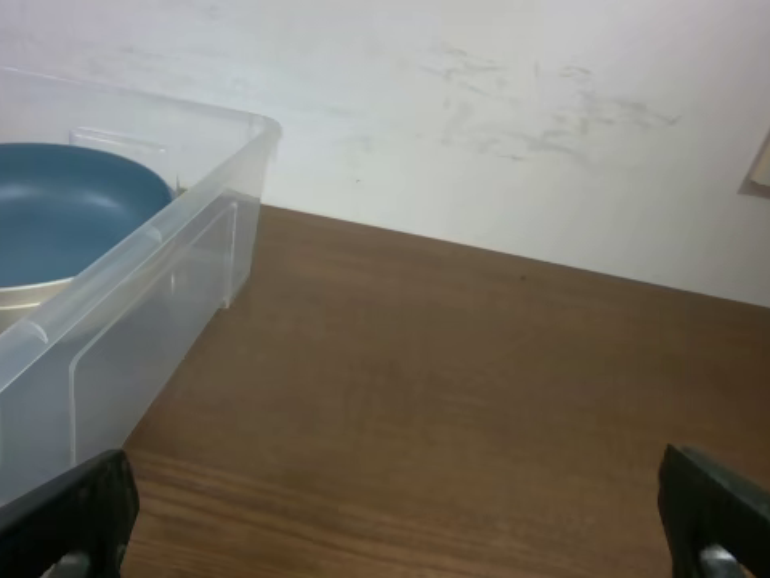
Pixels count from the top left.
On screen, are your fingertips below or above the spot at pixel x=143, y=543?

above

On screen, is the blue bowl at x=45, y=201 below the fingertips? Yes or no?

no

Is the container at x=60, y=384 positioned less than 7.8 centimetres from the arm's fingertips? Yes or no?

no

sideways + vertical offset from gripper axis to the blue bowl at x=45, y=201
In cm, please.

28.3 centimetres left, 4.2 centimetres down

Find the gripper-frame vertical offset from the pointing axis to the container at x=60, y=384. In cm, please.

4.8 centimetres down

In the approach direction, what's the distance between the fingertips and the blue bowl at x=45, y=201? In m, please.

0.344 metres

